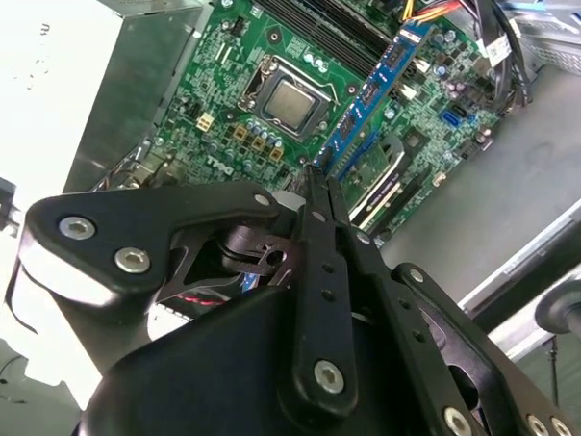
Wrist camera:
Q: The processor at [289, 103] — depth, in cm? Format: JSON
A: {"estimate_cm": 31.7}
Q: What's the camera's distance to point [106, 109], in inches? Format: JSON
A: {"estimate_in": 8.2}
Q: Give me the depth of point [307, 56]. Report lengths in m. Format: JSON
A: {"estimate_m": 0.300}
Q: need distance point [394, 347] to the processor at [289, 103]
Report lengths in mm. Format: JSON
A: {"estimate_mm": 265}
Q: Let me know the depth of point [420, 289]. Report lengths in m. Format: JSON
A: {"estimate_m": 0.118}
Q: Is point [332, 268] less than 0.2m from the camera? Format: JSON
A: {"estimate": true}
